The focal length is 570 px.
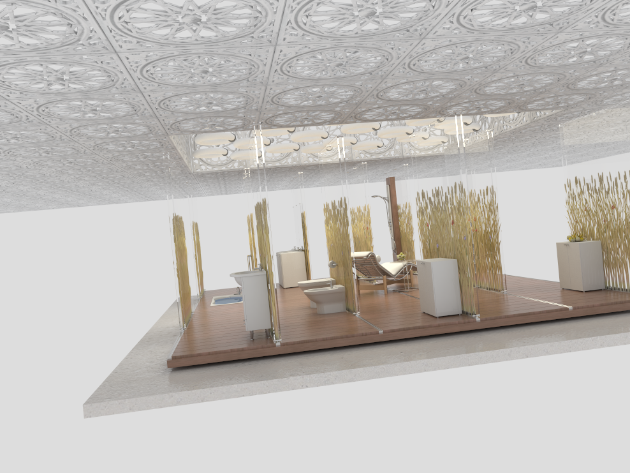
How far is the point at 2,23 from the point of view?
3637 mm

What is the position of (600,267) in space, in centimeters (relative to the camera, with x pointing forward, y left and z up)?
(834, -422, -45)

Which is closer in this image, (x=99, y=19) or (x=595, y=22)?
(x=99, y=19)

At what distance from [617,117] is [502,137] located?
381 cm

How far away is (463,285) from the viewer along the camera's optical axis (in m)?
7.25

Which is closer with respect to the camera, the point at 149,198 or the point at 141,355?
the point at 141,355

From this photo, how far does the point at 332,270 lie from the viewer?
9564 millimetres

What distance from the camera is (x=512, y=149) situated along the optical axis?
1389 centimetres

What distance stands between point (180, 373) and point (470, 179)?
19.4ft

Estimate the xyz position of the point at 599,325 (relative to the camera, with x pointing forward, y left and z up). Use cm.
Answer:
(671, -338, -106)

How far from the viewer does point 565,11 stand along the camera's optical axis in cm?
439

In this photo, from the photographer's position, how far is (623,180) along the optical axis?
25.5 feet

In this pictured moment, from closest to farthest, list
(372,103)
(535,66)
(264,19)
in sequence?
(264,19) < (535,66) < (372,103)

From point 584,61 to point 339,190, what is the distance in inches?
142

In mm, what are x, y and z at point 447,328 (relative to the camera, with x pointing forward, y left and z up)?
(6909, -1617, -1122)

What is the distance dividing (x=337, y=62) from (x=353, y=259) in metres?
3.55

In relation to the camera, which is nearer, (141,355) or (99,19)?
(99,19)

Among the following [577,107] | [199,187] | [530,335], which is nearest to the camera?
[530,335]

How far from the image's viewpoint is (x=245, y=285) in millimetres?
6961

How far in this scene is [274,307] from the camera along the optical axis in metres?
6.72

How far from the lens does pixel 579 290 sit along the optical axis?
8390 mm

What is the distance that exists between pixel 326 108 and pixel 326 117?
0.59 meters

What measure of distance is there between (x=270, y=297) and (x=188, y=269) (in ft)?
11.6
